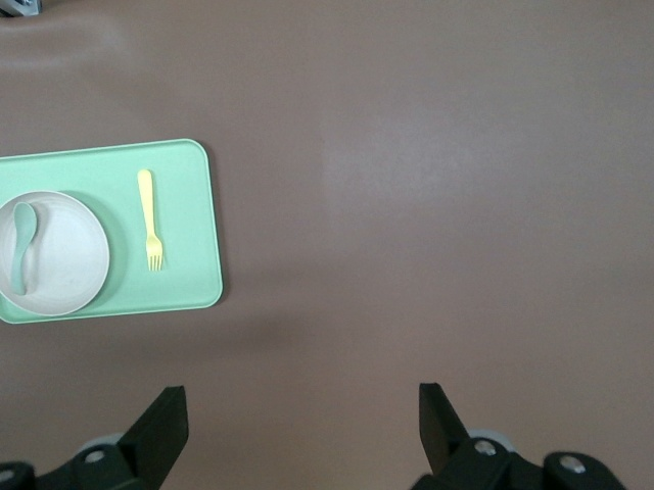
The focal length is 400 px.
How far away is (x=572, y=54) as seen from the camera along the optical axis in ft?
1.90

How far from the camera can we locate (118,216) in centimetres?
62.3

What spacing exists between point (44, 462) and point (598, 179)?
1.01 meters

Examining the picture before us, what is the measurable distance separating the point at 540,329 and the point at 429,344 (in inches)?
6.88

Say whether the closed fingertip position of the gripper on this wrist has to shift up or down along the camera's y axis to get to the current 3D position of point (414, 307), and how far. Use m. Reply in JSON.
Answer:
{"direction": "down", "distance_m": 0.037}

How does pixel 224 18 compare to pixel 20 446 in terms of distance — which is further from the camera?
pixel 20 446

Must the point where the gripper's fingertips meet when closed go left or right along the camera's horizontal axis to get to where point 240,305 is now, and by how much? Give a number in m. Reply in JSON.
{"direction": "left", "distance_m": 0.131}

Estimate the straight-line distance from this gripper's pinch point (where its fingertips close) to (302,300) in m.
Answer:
0.47

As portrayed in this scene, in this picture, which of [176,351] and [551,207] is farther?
[176,351]

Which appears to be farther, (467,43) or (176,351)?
(176,351)

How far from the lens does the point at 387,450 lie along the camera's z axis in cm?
64.5

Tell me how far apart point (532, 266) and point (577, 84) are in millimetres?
280

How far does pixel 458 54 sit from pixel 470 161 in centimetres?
16.0

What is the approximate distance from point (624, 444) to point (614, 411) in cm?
5.7

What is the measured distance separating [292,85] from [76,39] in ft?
1.12

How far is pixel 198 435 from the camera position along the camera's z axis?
65.3 centimetres

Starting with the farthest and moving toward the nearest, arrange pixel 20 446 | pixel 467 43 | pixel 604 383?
pixel 20 446
pixel 604 383
pixel 467 43

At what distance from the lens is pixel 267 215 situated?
0.62m

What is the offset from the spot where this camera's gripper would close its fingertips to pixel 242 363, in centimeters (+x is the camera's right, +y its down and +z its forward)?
(-13.0, 13.1, 47.6)

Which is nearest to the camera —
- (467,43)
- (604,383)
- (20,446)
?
(467,43)

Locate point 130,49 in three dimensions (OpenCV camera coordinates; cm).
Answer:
(-30.5, -30.2, 59.9)

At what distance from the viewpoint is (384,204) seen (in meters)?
0.61

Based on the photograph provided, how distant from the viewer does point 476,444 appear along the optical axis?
10.5 centimetres

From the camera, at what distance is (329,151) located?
1.982 ft

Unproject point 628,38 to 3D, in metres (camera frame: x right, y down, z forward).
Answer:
(0.438, -0.305, 0.574)

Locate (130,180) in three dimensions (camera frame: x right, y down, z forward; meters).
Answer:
(-0.313, -0.104, 0.617)

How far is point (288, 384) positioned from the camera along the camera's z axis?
64.0 centimetres
